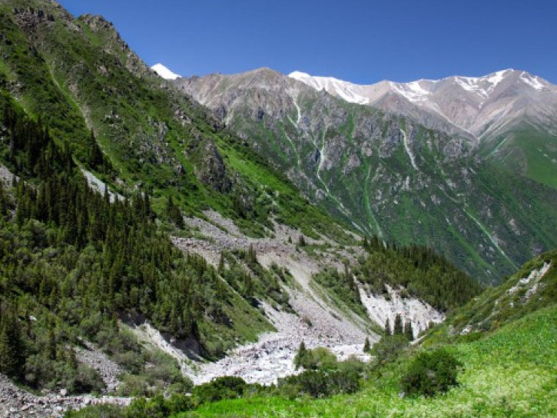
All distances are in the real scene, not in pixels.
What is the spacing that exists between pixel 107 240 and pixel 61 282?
49.6 feet

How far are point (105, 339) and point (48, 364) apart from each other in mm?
10398

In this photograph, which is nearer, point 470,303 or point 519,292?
point 519,292

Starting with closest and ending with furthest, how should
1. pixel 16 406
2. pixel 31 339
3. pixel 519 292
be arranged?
1. pixel 16 406
2. pixel 31 339
3. pixel 519 292

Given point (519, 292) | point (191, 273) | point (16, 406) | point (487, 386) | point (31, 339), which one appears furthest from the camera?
point (191, 273)

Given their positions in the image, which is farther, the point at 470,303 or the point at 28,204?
the point at 470,303

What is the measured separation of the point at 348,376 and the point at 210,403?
1191cm

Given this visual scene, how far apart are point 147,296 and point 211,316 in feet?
46.5

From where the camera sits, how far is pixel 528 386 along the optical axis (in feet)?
81.8

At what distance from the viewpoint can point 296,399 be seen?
105ft

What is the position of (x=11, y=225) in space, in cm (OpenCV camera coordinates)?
(-3381, 209, 5866)

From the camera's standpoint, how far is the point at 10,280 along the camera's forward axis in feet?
158

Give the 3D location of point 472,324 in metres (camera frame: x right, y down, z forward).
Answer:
(22.46, 13.39, 57.82)

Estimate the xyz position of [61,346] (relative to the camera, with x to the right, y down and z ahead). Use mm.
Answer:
(-19920, 12495, 43231)

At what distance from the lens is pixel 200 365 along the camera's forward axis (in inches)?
2309

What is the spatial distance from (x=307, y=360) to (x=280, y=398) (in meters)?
33.2

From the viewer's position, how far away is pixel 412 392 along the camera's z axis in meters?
28.9

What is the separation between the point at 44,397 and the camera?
1429 inches

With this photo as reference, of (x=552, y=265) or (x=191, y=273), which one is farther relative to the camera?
(x=191, y=273)

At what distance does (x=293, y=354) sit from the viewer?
242 ft

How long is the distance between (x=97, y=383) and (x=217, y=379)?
10.7 m

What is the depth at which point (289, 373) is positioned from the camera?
2362 inches

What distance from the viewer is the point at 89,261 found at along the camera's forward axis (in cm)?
6121
